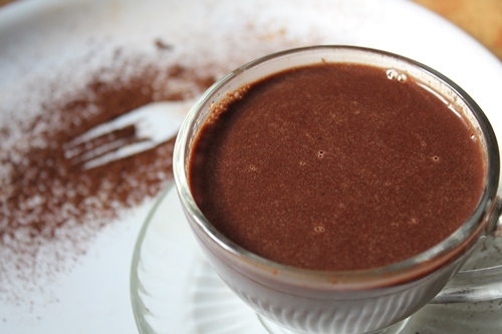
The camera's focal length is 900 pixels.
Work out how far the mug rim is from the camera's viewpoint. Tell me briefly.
About 8.4 in from the camera.
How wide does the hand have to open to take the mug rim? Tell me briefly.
It measures about 3.1 in.
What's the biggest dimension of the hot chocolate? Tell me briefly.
Roughly 3.2 in.
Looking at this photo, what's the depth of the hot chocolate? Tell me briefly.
About 9.7 in from the camera.
